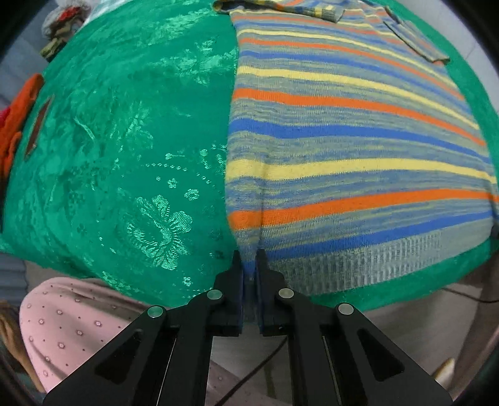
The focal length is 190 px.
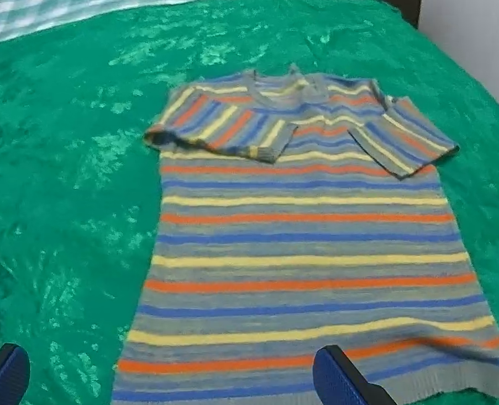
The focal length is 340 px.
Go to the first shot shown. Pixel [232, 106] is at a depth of 5.3 inches.
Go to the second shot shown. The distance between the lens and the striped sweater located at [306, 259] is 13.7 inches.
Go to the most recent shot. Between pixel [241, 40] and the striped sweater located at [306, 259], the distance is 23.0 inches.
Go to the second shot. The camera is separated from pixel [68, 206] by 15.4 inches.
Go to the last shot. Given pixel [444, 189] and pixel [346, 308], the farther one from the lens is pixel [444, 189].
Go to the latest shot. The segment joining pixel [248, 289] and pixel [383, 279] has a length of 5.7 inches.
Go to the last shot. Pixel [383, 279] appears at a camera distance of 13.2 inches.
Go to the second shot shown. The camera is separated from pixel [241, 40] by 28.9 inches.
